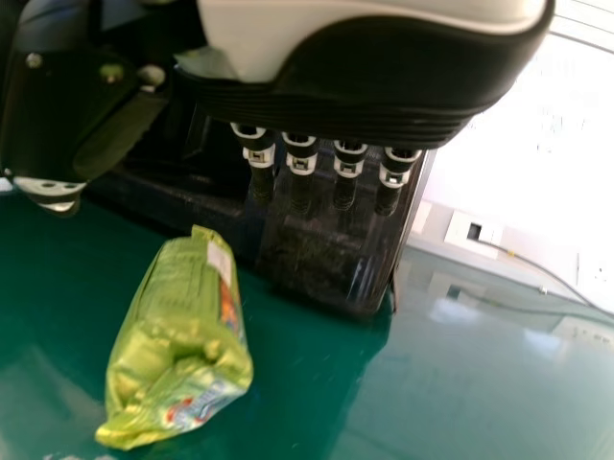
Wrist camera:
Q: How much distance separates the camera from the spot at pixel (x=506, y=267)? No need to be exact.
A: 67 centimeters
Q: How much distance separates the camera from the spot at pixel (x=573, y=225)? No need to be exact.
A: 65 centimeters
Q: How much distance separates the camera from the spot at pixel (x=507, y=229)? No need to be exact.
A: 70 centimeters
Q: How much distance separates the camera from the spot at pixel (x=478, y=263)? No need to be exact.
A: 70 centimeters
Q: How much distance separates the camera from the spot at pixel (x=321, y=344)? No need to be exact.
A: 23 centimeters
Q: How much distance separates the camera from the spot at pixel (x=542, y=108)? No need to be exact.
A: 70 centimeters
